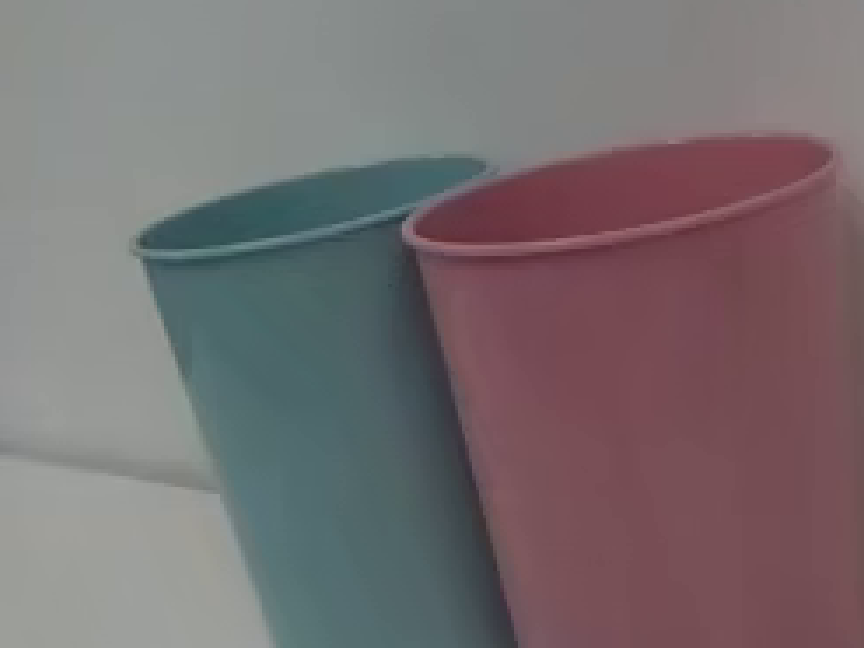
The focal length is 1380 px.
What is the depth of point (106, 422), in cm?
98.9
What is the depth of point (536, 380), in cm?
47.9
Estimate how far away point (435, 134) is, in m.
0.681
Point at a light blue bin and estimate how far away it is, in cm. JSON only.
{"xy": [306, 348], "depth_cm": 56.1}
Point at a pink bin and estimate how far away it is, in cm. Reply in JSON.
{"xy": [655, 401], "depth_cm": 47.1}
